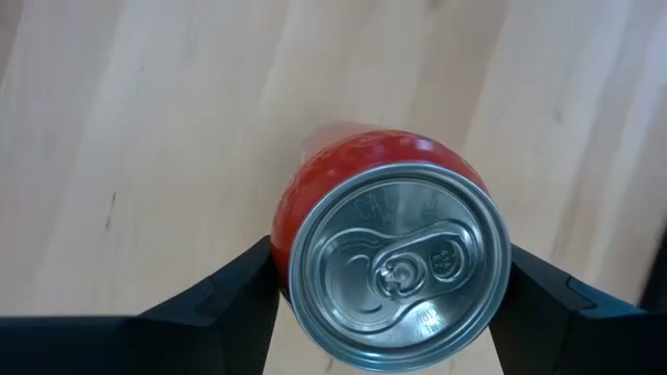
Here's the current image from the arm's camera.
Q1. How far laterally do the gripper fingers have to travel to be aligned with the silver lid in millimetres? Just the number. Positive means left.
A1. -5

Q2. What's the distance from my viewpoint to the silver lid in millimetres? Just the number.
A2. 80

